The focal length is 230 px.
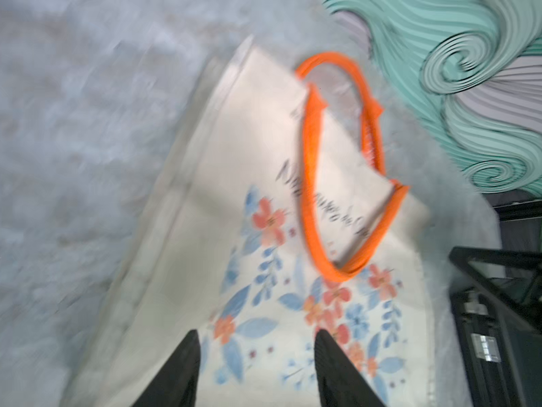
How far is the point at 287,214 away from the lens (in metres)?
0.22

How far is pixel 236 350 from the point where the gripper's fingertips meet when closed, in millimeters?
98

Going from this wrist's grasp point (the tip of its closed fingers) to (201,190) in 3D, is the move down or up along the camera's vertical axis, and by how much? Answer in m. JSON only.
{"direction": "up", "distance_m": 0.061}

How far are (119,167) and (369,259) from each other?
0.896 ft

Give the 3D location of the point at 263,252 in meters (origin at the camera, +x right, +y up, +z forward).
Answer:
(-0.007, -0.041, 0.202)

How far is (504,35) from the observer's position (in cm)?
39.6

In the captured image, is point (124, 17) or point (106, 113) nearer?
point (106, 113)

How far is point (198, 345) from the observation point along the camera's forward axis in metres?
0.09

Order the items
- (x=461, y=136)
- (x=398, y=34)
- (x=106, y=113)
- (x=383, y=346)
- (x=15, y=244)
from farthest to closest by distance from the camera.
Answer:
(x=461, y=136) → (x=398, y=34) → (x=383, y=346) → (x=106, y=113) → (x=15, y=244)

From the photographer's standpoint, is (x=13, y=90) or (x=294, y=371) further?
(x=294, y=371)

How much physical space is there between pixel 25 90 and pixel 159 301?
6.03 inches

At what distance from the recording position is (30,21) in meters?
0.15

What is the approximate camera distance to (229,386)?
0.17 m

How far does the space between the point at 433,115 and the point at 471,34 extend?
0.15 meters

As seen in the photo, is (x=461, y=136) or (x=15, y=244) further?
(x=461, y=136)

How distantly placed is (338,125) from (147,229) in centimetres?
20.8

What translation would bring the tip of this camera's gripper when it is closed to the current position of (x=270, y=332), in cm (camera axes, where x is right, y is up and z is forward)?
(0.4, -5.0, 9.7)

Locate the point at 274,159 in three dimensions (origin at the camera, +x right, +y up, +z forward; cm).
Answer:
(0.2, 3.9, 21.7)

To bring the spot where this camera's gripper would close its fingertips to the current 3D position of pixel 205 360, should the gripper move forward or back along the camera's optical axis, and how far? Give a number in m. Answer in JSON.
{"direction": "forward", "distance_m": 0.066}

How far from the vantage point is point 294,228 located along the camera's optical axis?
226mm

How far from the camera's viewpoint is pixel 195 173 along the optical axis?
17.7 cm

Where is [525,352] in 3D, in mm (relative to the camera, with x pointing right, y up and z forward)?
(350, -193, 331)

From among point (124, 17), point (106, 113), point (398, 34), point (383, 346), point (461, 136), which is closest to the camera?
point (106, 113)

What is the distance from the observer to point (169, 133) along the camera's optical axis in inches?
7.24

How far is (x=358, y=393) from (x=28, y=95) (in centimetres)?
22.4

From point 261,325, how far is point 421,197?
0.38 m

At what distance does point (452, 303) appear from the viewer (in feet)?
1.27
